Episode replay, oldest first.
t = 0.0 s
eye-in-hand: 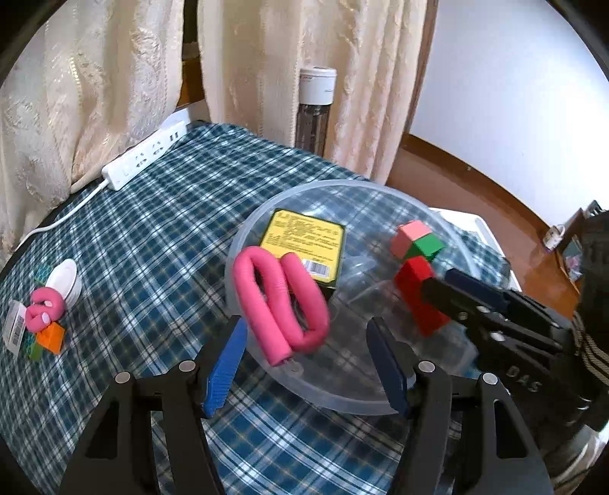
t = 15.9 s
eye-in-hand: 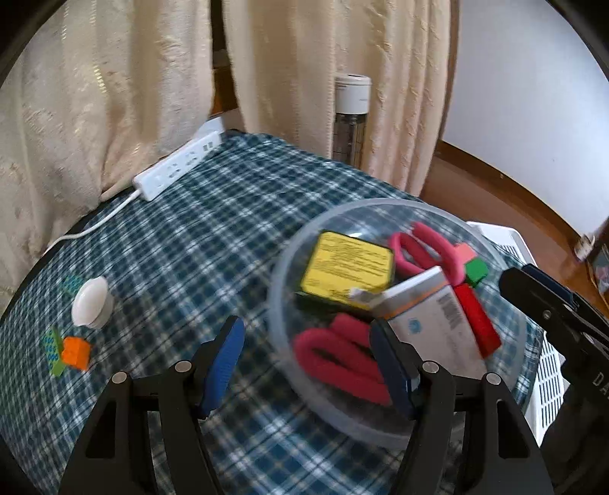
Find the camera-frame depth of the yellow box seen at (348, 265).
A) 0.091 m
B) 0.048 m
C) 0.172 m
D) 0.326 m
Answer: C
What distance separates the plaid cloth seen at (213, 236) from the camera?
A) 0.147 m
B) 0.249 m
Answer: B
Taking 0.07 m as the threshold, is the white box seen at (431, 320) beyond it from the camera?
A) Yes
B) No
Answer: A
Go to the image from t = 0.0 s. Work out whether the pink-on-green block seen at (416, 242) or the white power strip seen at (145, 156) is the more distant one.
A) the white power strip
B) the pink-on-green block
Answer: A
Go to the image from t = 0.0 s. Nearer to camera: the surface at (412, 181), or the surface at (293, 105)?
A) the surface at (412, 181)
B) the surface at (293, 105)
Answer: B
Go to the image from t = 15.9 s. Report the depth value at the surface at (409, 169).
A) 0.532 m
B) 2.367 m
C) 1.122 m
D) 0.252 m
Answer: C
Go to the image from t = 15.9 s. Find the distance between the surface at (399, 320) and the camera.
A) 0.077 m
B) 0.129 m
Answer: B
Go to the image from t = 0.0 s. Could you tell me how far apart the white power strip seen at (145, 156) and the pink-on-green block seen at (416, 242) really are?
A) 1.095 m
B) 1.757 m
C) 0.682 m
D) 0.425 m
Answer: D
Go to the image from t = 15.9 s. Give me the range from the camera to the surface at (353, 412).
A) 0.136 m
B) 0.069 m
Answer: A
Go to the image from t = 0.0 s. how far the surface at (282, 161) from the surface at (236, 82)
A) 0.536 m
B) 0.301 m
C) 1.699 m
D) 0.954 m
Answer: B
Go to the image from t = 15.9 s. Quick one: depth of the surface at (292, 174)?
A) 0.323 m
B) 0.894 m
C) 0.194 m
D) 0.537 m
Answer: A
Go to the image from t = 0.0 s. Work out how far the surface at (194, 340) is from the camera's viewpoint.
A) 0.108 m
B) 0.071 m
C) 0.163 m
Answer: C
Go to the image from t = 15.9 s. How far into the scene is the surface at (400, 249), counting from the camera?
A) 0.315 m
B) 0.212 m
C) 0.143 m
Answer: B
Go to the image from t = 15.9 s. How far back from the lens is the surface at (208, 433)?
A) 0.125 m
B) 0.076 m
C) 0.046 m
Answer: A
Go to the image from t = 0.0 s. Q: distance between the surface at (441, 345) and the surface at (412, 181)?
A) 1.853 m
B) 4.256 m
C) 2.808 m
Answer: A
